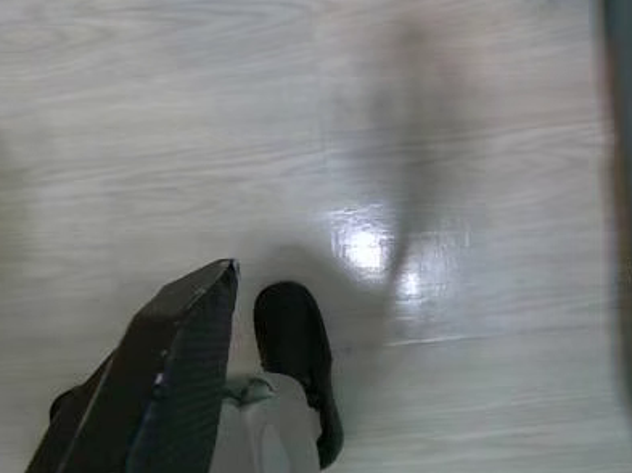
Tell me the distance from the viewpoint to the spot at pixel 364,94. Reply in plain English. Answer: From the viewpoint of this photo, the spot at pixel 364,94 is 69.9cm away.
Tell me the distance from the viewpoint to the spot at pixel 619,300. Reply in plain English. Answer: From the viewpoint of this photo, the spot at pixel 619,300 is 67.0cm away.
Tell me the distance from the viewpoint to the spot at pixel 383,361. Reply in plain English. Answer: From the viewpoint of this photo, the spot at pixel 383,361 is 70.7cm away.
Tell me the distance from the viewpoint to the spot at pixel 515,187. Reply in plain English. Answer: From the viewpoint of this photo, the spot at pixel 515,187 is 67.7cm away.
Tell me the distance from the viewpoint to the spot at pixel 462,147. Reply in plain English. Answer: From the viewpoint of this photo, the spot at pixel 462,147 is 68.2cm away.
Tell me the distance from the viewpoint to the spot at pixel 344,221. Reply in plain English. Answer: From the viewpoint of this photo, the spot at pixel 344,221 is 70.5cm away.
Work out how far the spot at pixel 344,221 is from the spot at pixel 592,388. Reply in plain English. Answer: Straight-line distance, the spot at pixel 344,221 to the spot at pixel 592,388: 32.3cm.
